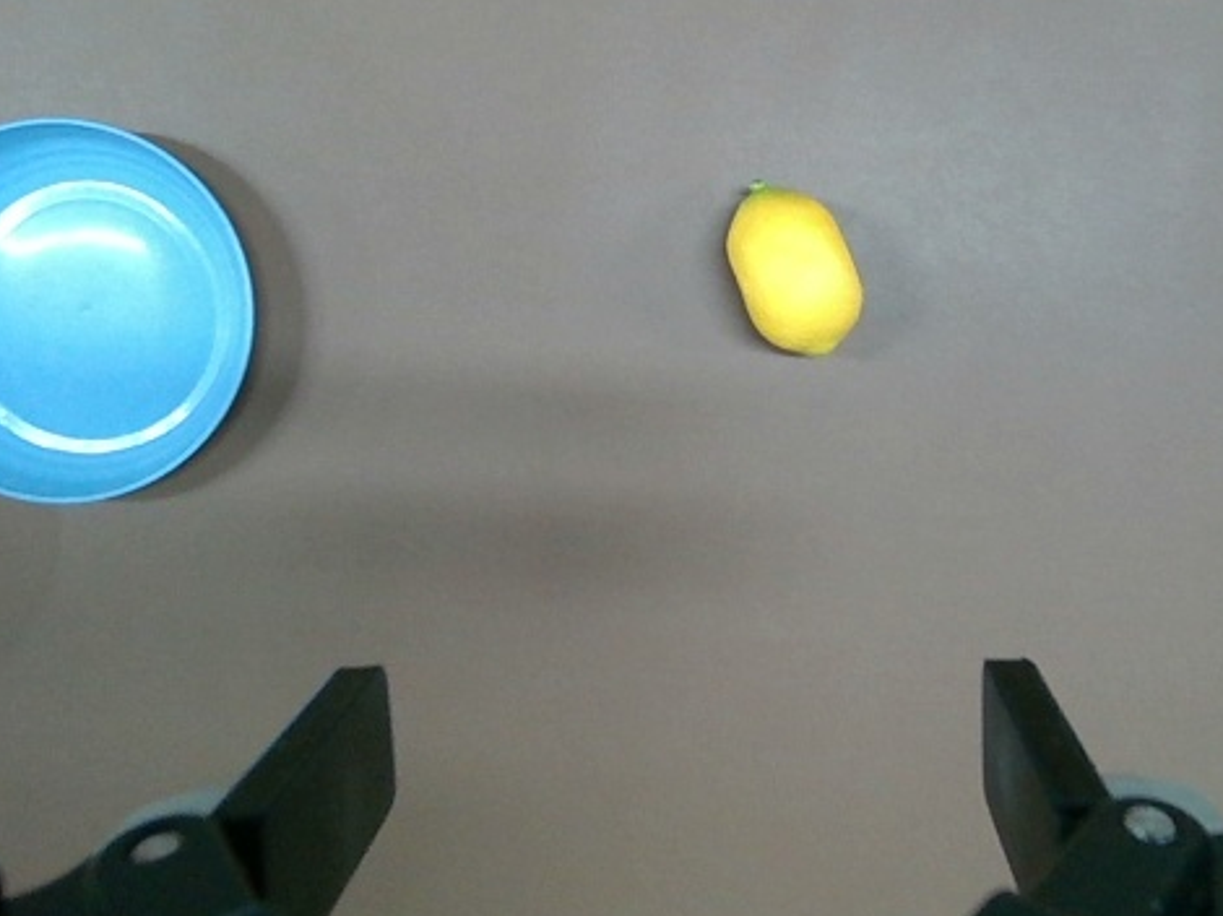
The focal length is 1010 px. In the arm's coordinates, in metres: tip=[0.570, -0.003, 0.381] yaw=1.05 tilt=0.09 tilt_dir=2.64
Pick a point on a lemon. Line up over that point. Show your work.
Lemon: pixel (794, 269)
Spot straight below the gripper: (731, 402)
Offset right in the picture ≈ 0.033 m
Offset up in the picture ≈ 0.071 m
Picture right, in the arm's axes = (cos(yaw), sin(yaw)) = (cos(1.05), sin(1.05)) = (0.498, 0.867)
Picture up, in the arm's axes = (-sin(yaw), cos(yaw)) = (-0.867, 0.498)
Move = offset right · picture right + offset up · picture up = 0.033 · (0.498, 0.867) + 0.071 · (-0.867, 0.498) = (-0.045, 0.064) m
New position = tip + move = (0.570, -0.003) + (-0.045, 0.064) = (0.525, 0.061) m
Length of the move = √((-0.045)² + 0.064²) = 0.078 m
Lined up before moving (within 0.02 m)? 0.078 ≥ 0.02, so no
